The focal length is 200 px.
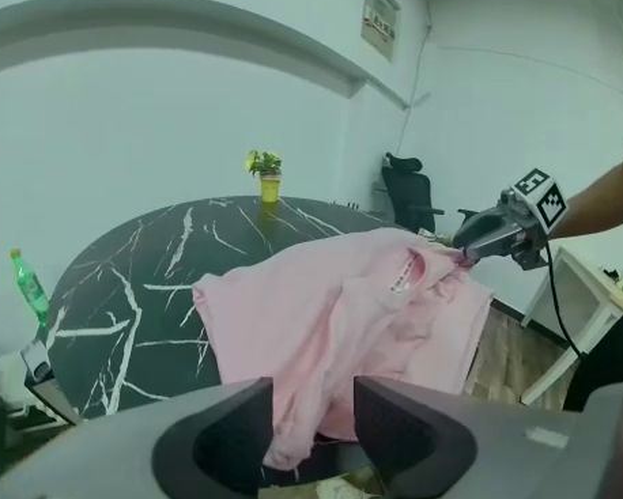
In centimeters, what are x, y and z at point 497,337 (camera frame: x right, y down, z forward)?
(137.8, 60.4, 111.5)

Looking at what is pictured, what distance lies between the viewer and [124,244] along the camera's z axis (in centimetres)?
32.5

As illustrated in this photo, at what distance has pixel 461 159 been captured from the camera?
1.45 m

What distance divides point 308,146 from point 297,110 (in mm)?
222

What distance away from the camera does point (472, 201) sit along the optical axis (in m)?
1.46

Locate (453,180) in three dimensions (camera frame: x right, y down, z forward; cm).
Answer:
(119.2, -61.7, 152.8)

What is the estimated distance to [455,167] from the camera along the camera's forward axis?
1.50 meters

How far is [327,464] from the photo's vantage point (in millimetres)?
88

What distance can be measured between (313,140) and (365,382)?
1.38 meters

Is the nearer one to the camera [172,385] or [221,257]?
[172,385]

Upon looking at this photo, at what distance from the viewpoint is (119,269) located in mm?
248

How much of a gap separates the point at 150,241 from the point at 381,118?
1.72 metres

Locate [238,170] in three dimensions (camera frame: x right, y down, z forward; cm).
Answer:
(-36.1, -40.3, 98.5)

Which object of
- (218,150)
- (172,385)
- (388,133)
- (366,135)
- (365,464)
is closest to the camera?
(365,464)

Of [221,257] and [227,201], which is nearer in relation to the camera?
[221,257]

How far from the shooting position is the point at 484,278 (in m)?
1.46

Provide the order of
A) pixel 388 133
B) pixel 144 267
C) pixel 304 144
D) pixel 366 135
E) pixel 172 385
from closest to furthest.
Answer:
pixel 172 385, pixel 144 267, pixel 304 144, pixel 366 135, pixel 388 133

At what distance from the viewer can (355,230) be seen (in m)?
0.50

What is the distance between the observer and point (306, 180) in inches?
52.38

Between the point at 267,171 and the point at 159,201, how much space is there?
1.726ft

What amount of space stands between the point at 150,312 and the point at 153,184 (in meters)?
0.79

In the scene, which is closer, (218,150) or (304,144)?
(218,150)

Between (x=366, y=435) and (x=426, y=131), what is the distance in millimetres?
2115
